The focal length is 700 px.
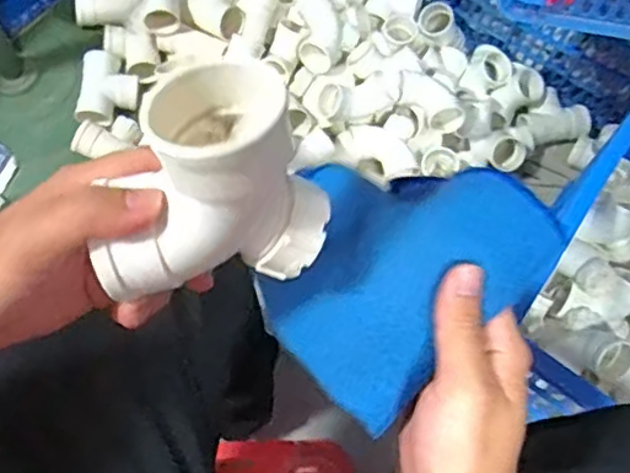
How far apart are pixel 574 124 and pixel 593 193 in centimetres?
44.9

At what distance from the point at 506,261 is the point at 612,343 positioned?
22.79 inches

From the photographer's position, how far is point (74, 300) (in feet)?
1.125

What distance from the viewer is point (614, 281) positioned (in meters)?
0.874

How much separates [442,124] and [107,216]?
2.660 ft

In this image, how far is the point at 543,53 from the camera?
1.086 meters

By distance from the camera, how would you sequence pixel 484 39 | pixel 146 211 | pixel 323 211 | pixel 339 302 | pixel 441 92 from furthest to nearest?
pixel 484 39, pixel 441 92, pixel 339 302, pixel 323 211, pixel 146 211

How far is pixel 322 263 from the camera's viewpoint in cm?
36.8

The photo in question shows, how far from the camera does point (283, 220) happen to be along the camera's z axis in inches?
11.87

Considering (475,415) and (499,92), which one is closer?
(475,415)

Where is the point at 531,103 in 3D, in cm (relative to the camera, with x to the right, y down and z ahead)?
(34.2, -21.0, 111.0)

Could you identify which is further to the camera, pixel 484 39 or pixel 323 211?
pixel 484 39

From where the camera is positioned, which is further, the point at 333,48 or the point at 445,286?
the point at 333,48

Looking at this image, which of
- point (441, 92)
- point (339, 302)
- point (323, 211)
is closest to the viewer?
point (323, 211)

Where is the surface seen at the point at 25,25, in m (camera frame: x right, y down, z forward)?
(-0.462, -0.337, 1.115)

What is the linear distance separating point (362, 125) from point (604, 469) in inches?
30.33

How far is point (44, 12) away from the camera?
113.2cm

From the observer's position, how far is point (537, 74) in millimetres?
1093

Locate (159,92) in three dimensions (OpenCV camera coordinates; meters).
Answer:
(-0.061, -0.057, 0.275)

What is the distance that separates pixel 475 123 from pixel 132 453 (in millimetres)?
818

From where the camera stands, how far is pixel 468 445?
29.7cm

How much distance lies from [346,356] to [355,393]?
19 mm

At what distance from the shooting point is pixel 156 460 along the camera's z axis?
41.5 cm
